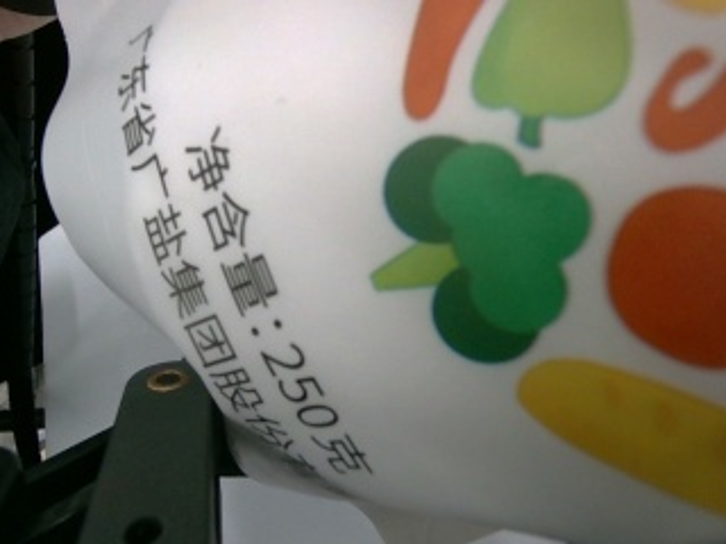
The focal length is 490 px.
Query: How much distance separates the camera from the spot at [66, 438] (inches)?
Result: 8.3 inches
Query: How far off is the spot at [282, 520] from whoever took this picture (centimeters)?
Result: 15.4 centimeters
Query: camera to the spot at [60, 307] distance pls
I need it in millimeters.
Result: 284 millimeters
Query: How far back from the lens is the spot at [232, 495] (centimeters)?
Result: 16.5 centimeters
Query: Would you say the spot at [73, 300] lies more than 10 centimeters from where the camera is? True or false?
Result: true
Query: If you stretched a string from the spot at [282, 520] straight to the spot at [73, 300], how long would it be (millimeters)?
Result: 206 millimeters
